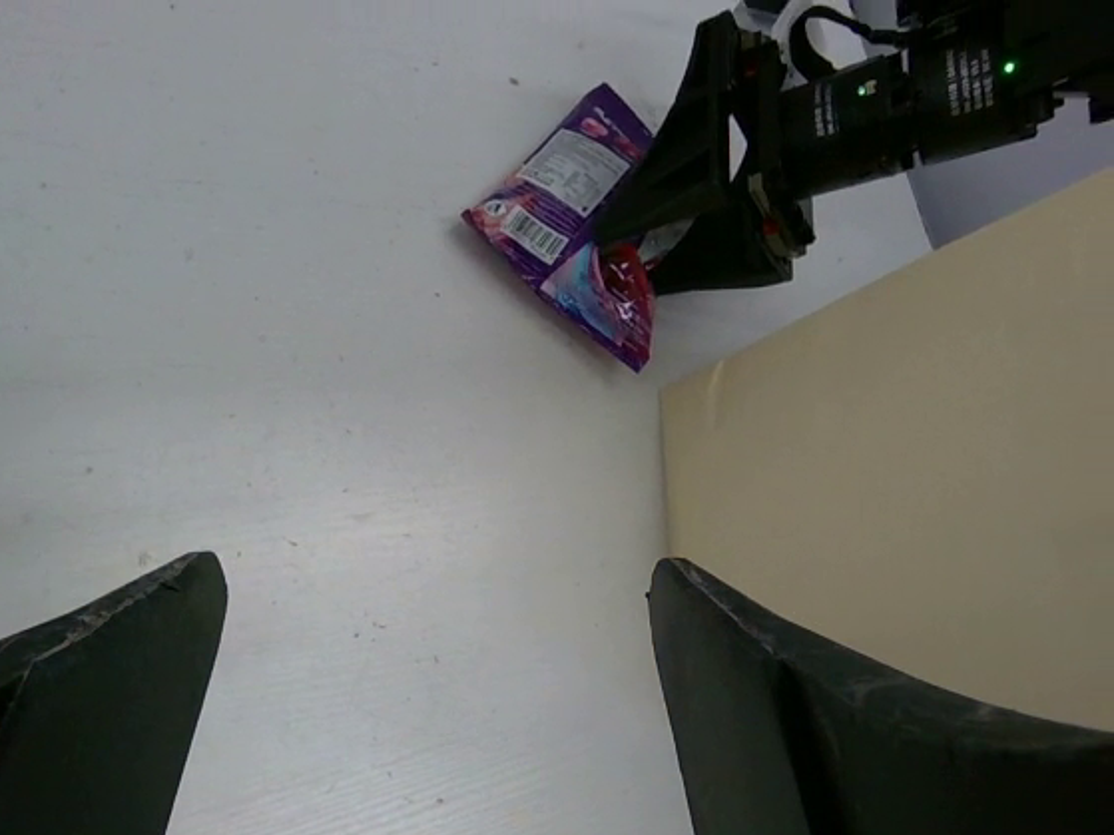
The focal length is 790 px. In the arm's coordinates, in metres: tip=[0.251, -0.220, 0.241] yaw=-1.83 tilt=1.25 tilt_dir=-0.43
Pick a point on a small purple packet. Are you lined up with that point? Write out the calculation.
Small purple packet: at (541, 214)
Going straight down, the gripper lands at: (221, 669)
Offset right in the image: about 0.148 m
Offset up in the image: about 0.260 m
Image right, in the arm's axes = (cos(yaw), sin(yaw)) = (cos(-1.83), sin(-1.83)) = (-0.256, -0.967)
Image up, in the arm's axes = (-sin(yaw), cos(yaw)) = (0.967, -0.256)
Move = offset right * image right + offset up * image up = 0.148 * (-0.256, -0.967) + 0.260 * (0.967, -0.256) = (0.214, -0.210) m
Target = tip + move = (0.251, -0.220) + (0.214, -0.210) = (0.465, -0.430) m
Length of the move = sqrt(0.214^2 + (-0.210)^2) = 0.300 m
Lined up (within 0.02 m)? 0.300 >= 0.02, so no
